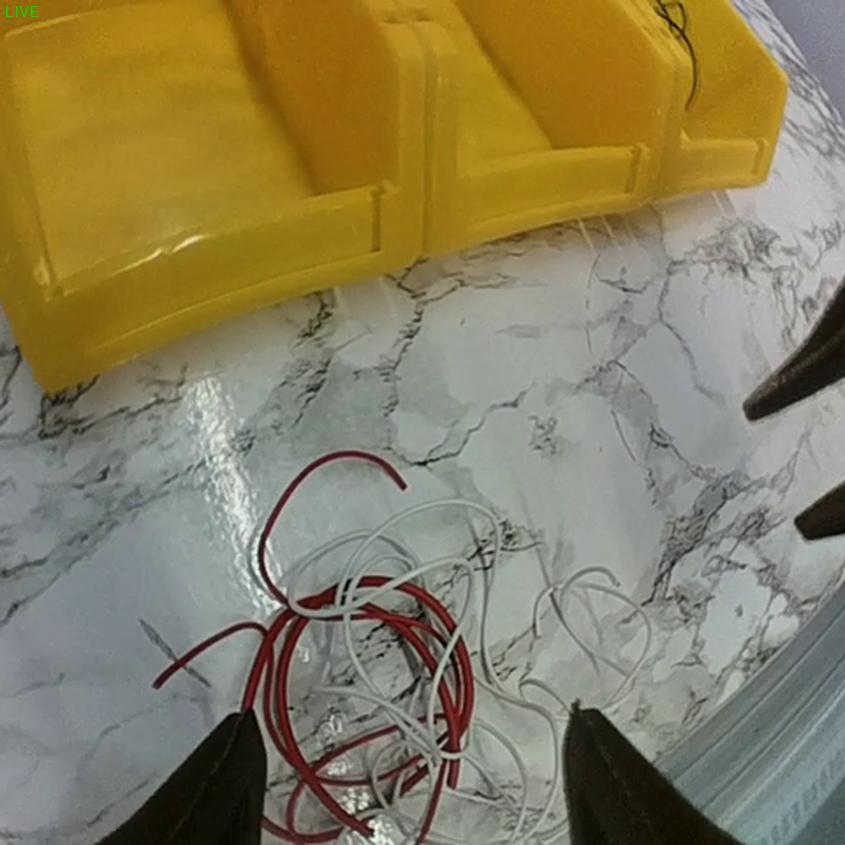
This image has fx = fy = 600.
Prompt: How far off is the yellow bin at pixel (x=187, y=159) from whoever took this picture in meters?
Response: 0.19

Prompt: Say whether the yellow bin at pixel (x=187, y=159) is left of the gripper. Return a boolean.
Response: true

